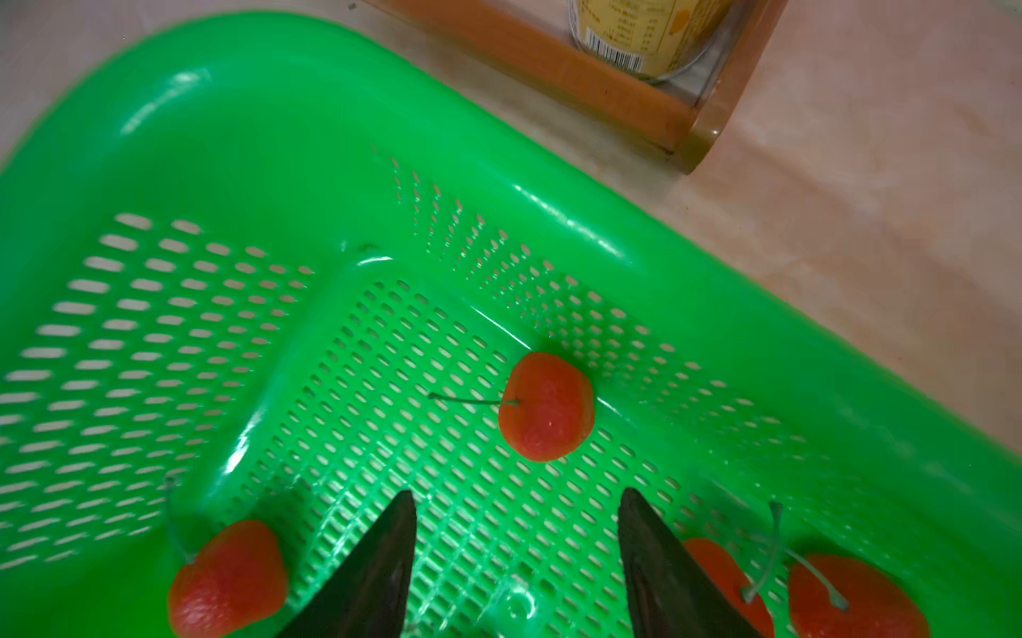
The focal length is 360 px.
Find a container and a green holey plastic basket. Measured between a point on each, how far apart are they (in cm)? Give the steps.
Container: at (651, 36), depth ≈ 14.4 cm
Green holey plastic basket: at (293, 246), depth ≈ 15.3 cm
Offset in the image plane ≈ 16.8 cm
Depth offset = 15.3 − 14.4 = 0.9 cm
Distance = √(offset in the image plane² + depth offset²) = √(16.8² + 0.9²) = 16.8 cm
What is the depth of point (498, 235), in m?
0.105
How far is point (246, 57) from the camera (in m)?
0.085
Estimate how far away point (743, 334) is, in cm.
8.4
